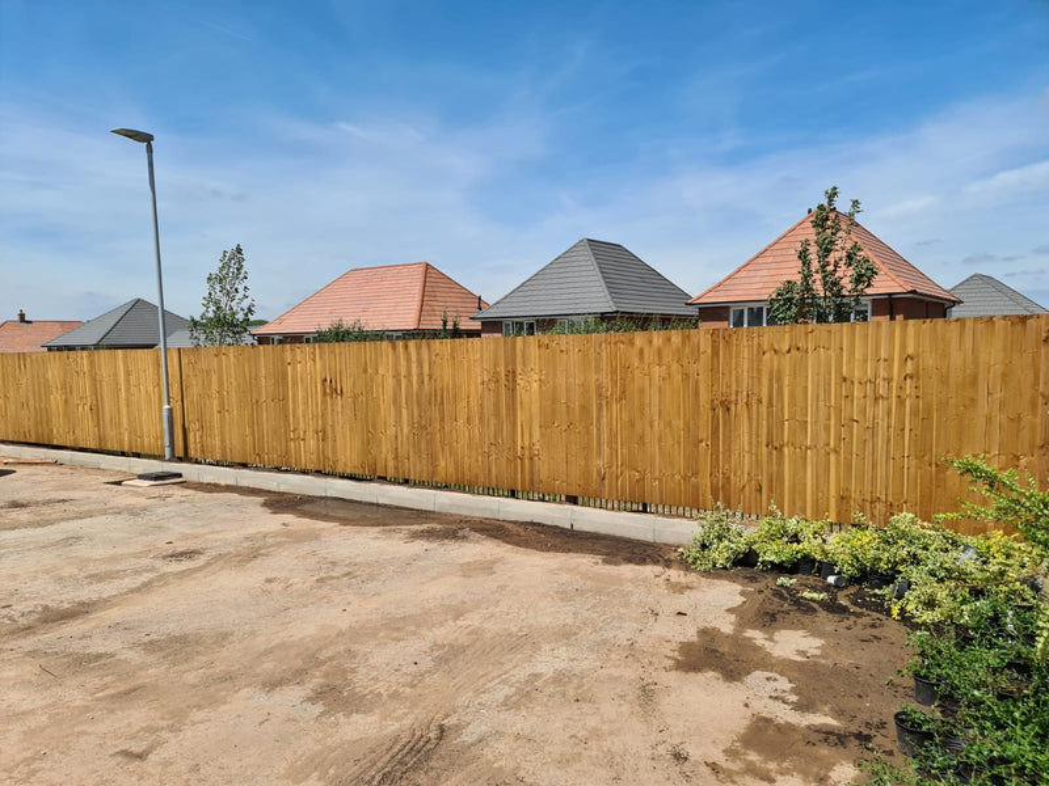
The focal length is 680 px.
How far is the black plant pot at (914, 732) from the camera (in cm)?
374.2
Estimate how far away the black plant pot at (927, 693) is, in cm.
427.7
